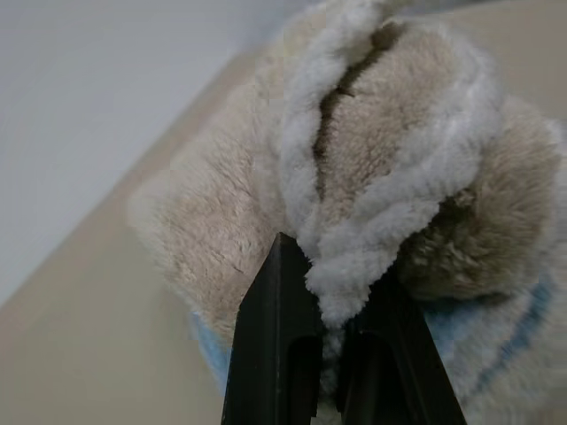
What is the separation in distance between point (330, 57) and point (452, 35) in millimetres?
25

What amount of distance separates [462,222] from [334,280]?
2.7cm

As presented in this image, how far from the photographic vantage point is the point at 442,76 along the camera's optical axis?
64 mm

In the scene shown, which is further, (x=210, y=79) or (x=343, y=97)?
(x=210, y=79)

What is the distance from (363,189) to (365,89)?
2.0cm

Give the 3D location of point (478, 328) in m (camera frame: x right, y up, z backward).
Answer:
(0.045, -0.026, -0.078)

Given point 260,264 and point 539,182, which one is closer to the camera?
point 539,182

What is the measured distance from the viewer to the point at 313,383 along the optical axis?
61 millimetres

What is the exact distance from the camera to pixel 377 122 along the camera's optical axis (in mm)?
65

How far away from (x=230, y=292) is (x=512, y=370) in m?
0.071

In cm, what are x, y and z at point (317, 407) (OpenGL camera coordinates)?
(0.7, -3.7, -6.6)

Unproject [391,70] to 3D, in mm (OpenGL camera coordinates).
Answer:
(22, 28, -68)

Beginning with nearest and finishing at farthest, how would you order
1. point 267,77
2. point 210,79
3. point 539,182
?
point 539,182 → point 267,77 → point 210,79

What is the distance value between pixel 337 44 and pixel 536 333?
0.079 meters

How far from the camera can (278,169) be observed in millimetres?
74

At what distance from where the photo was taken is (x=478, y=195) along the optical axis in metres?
0.064

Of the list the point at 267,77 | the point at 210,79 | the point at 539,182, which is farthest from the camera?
the point at 210,79

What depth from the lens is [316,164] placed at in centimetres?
6.8

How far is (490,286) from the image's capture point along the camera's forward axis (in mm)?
69

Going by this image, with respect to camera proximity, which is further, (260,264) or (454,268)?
(260,264)

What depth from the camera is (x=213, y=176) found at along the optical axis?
0.373ft

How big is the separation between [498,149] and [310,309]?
45 mm

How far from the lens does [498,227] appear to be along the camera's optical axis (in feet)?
0.210
